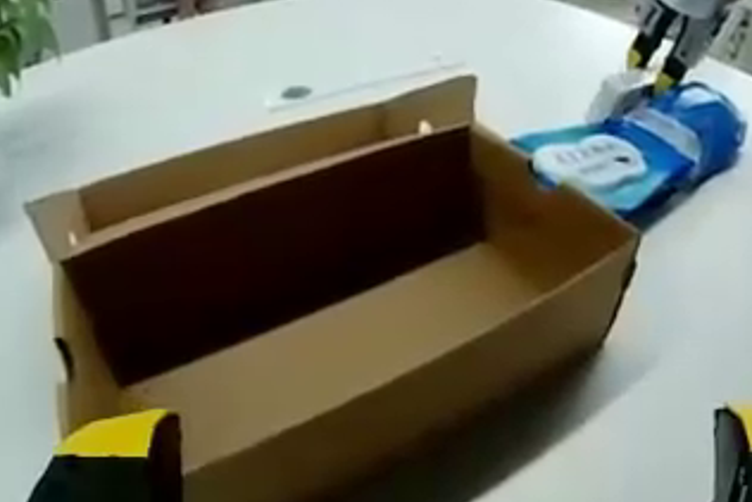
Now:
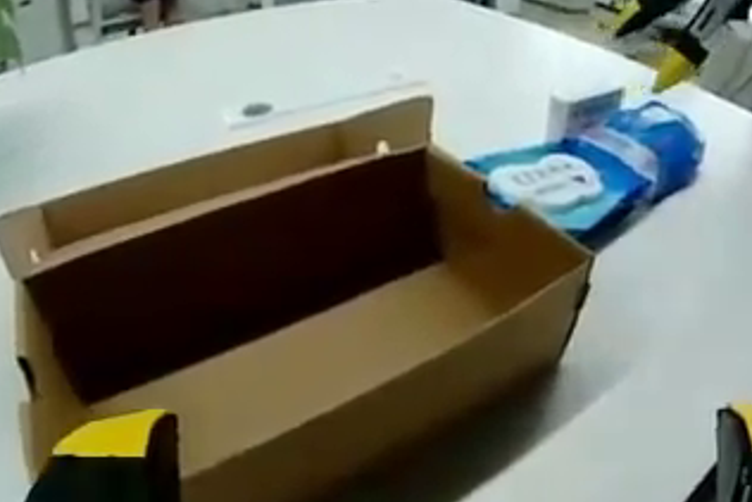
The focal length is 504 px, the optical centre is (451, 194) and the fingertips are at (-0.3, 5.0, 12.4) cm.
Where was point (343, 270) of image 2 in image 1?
[386, 248]
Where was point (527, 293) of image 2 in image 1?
[572, 272]
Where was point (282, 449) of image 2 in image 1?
[321, 428]
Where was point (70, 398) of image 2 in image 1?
[107, 379]
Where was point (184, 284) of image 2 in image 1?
[225, 263]
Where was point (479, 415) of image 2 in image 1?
[523, 394]
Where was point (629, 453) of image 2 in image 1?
[672, 435]
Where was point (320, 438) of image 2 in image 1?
[359, 418]
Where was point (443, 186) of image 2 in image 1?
[488, 165]
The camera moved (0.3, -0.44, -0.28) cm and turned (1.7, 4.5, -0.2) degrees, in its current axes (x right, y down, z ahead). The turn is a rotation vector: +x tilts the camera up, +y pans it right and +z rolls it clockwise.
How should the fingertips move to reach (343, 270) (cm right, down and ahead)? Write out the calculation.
Match in image 1: (386, 248)
Lens distortion: small
With the camera's turn undone = (386, 248) rotated by (-1.7, -4.5, 0.2) degrees = (345, 264)
Disparity in y = 264 - 270 = -6 px, too small to triangulate
Depth ≈ 34.7 cm
Right of the camera ≈ -7.6 cm
Down from the camera ≈ 5.3 cm
From the fingertips = (right, down, depth) - fingertips = (-7.6, 5.3, 34.7) - (-0.3, 5.0, 12.4) = (-7.3, 0.3, 22.3) cm
If I closed now, would that point be between the fingertips? no
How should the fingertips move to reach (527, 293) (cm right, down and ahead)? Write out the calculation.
Match in image 1: (572, 272)
Lens distortion: small
With the camera's turn undone = (572, 272) rotated by (-1.7, -4.5, 0.2) degrees = (531, 286)
Disparity in y = 286 - 293 = -7 px, too small to triangulate
Depth ≈ 31.6 cm
Right of the camera ≈ 4.8 cm
Down from the camera ≈ 6.4 cm
From the fingertips = (right, down, depth) - fingertips = (4.8, 6.4, 31.6) - (-0.3, 5.0, 12.4) = (5.1, 1.4, 19.2) cm
If I closed now, would that point be between the fingertips? no
